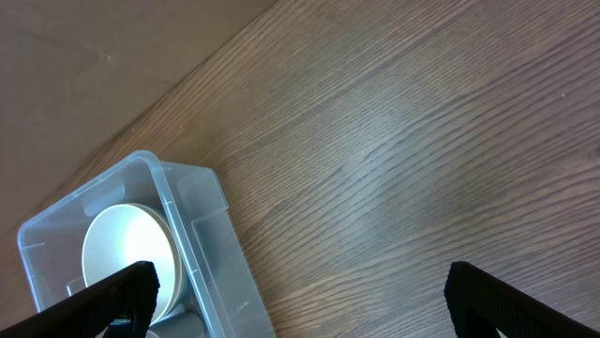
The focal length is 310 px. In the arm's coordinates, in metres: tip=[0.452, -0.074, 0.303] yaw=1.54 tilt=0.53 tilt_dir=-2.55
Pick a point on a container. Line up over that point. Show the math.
Container: pixel (175, 188)
Where the gripper would land: (377, 194)
Offset right in the image ≈ -0.221 m
Offset up in the image ≈ 0.010 m
Image right, in the arm's axes = (cos(yaw), sin(yaw)) = (cos(1.54), sin(1.54)) = (0.031, 1.000)
Image up, in the arm's axes = (-sin(yaw), cos(yaw)) = (-1.000, 0.031)
Move = offset right * image right + offset up * image up = -0.221 * (0.031, 1.000) + 0.010 * (-1.000, 0.031) = (-0.017, -0.221) m
New position = tip + move = (0.452, -0.074) + (-0.017, -0.221) = (0.435, -0.295) m
Length of the move = sqrt((-0.017)^2 + (-0.221)^2) = 0.222 m
Lined up to begin with (within 0.02 m)? 0.222 >= 0.02, so no
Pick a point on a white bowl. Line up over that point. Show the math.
White bowl: pixel (127, 236)
Where the gripper would land: (377, 194)
Offset right in the image ≈ -0.344 m
Offset up in the image ≈ -0.066 m
Image right, in the arm's axes = (cos(yaw), sin(yaw)) = (cos(1.54), sin(1.54)) = (0.031, 1.000)
Image up, in the arm's axes = (-sin(yaw), cos(yaw)) = (-1.000, 0.031)
Move = offset right * image right + offset up * image up = -0.344 * (0.031, 1.000) + (-0.066) * (-1.000, 0.031) = (0.055, -0.346) m
New position = tip + move = (0.452, -0.074) + (0.055, -0.346) = (0.507, -0.420) m
Length of the move = sqrt(0.055^2 + (-0.346)^2) = 0.350 m
Lined up to begin with (within 0.02 m)? 0.350 >= 0.02, so no
